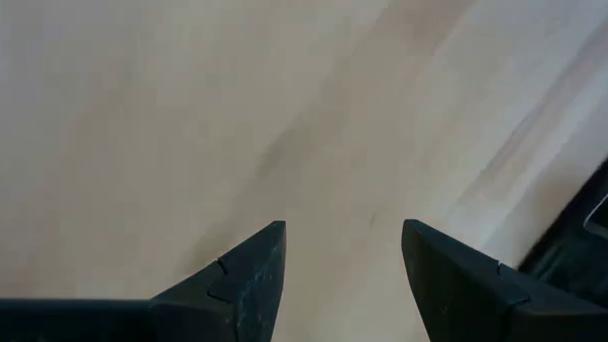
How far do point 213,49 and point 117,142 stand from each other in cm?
8.6

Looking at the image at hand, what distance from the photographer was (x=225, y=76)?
0.220m

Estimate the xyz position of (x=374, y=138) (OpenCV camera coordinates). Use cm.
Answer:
(5.3, -2.5, 25.0)

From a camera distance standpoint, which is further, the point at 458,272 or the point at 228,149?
the point at 228,149

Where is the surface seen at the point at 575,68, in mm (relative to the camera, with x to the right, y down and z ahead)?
(232, -88, 278)

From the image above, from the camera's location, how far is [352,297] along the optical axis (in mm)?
262

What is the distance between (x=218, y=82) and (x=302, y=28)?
0.069 meters

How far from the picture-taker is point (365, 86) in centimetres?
24.3

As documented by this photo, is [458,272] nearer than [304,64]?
Yes

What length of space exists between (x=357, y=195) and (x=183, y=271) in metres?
0.138

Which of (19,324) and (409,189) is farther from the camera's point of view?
(409,189)

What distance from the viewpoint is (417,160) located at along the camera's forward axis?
0.261 meters

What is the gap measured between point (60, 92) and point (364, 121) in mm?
199

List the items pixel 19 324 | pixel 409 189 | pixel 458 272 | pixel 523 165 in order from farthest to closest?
pixel 523 165 > pixel 409 189 > pixel 458 272 > pixel 19 324

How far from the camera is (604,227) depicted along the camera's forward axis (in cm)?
27.2

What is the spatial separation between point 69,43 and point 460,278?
0.780 feet

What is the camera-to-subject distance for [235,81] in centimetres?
22.2

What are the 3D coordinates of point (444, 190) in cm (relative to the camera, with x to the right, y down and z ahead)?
(11.7, 1.6, 27.0)

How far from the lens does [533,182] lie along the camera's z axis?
0.953ft

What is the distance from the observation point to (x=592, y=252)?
0.273m

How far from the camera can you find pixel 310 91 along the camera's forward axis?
23.4 centimetres

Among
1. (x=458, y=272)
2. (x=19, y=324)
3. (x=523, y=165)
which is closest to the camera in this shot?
(x=19, y=324)

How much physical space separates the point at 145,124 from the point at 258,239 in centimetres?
16.1
